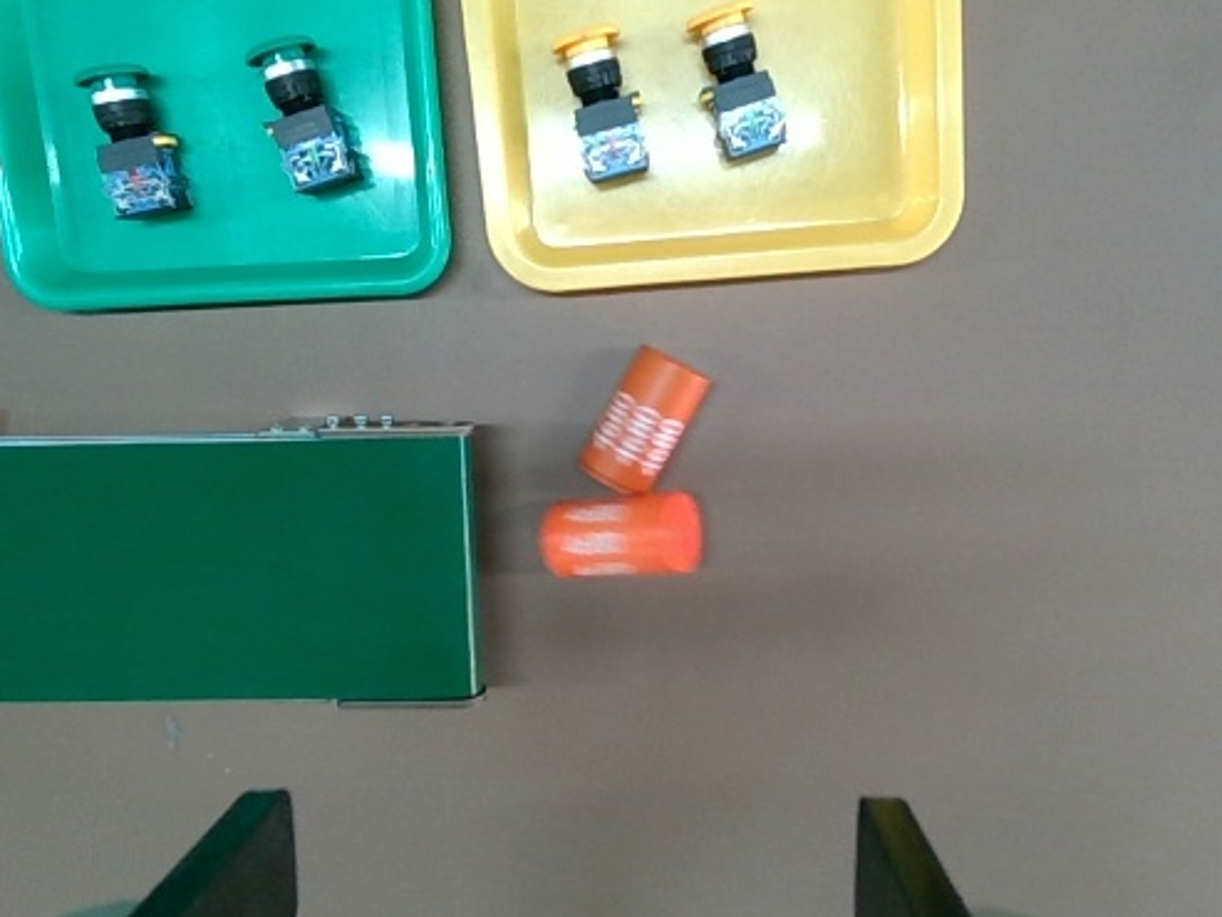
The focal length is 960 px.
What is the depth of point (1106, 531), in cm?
59.1
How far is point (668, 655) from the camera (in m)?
0.607
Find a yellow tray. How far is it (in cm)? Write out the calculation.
Position in the image: (841, 197)
Endpoints: (472, 83), (962, 83)
Apparent size = 962 - 472 = 490 px
True size ~ 26.9 cm
Distance = focal length * true size / apparent size = 960 * 26.9 / 490 = 52.7 cm
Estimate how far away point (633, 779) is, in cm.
62.3
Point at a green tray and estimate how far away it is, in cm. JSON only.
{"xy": [224, 249], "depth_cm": 55.9}
